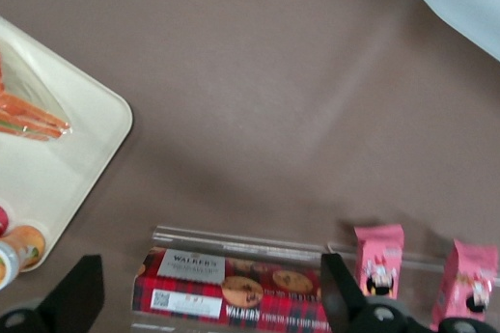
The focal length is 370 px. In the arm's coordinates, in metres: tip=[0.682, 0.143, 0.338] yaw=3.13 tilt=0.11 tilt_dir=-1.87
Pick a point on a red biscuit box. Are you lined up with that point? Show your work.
Red biscuit box: pixel (235, 292)
Going straight down, the gripper lands at: (225, 164)
Offset right in the picture ≈ 0.009 m
Offset up in the picture ≈ -0.123 m
Picture right, in the arm's axes = (cos(yaw), sin(yaw)) = (cos(3.13), sin(3.13)) = (-1.000, 0.012)
Picture up, in the arm's axes = (-sin(yaw), cos(yaw)) = (-0.012, -1.000)
Move = offset right × picture right + offset up × picture up = 0.009 × (-1.000, 0.012) + (-0.123) × (-0.012, -1.000) = (-0.008, 0.123) m
Target = tip + move = (0.682, 0.143) + (-0.008, 0.123) = (0.674, 0.266) m
Distance to move = √((-0.008)² + 0.123²) = 0.123 m
Lined up (within 0.02 m)? 0.123 ≥ 0.02, so no
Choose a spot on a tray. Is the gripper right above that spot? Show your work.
Tray: pixel (69, 154)
Going straight down, the gripper lands at: (225, 164)
Offset right in the picture ≈ -0.203 m
Offset up in the picture ≈ 0.017 m
Picture right, in the arm's axes = (cos(yaw), sin(yaw)) = (cos(3.13), sin(3.13)) = (-1.000, 0.012)
Picture up, in the arm's axes = (-sin(yaw), cos(yaw)) = (-0.012, -1.000)
Move = offset right × picture right + offset up × picture up = -0.203 × (-1.000, 0.012) + 0.017 × (-0.012, -1.000) = (0.203, -0.019) m
Target = tip + move = (0.682, 0.143) + (0.203, -0.019) = (0.885, 0.124) m
Distance to move = √(0.203² + (-0.019)²) = 0.204 m
Lined up (within 0.02 m)? 0.204 ≥ 0.02, so no
